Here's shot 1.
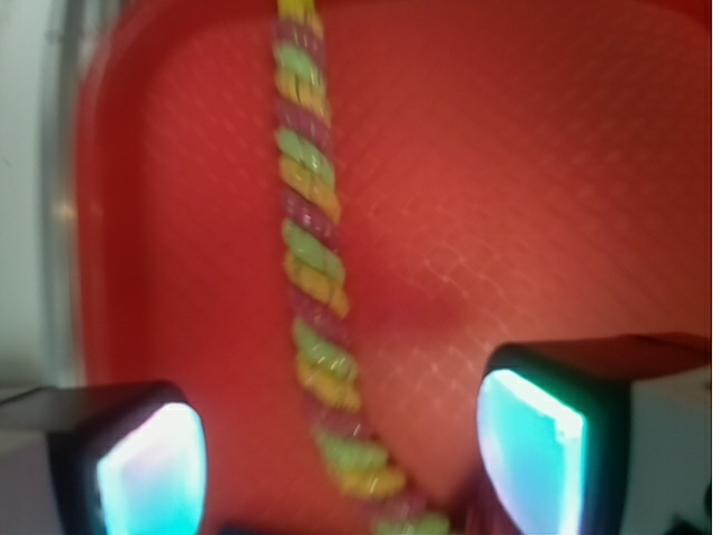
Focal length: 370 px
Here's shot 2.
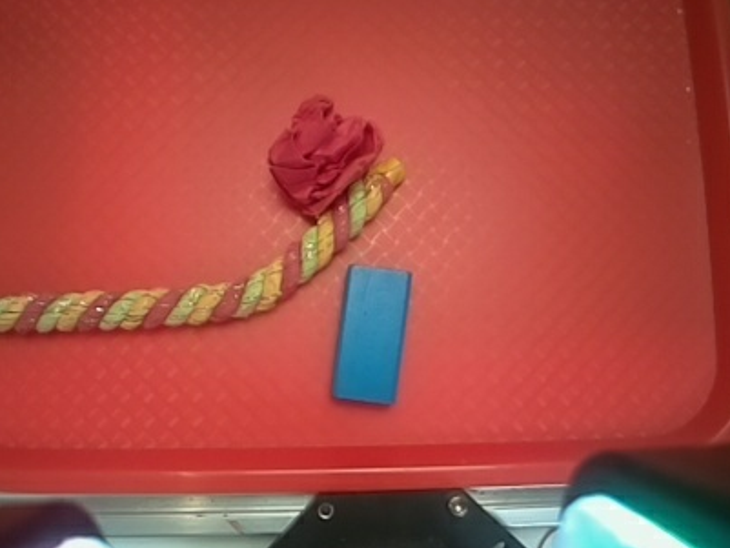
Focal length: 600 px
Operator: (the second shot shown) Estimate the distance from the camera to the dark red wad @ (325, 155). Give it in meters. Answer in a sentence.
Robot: It's roughly 0.261 m from the lens.
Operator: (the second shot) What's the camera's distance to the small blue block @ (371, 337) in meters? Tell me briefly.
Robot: Depth: 0.267 m.
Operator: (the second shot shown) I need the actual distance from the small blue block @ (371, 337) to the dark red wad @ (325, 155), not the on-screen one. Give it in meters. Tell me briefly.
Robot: Around 0.081 m, point to point.
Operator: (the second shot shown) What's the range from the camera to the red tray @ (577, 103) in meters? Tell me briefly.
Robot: Depth: 0.299 m.
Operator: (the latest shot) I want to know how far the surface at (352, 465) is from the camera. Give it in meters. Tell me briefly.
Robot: Approximately 0.259 m.
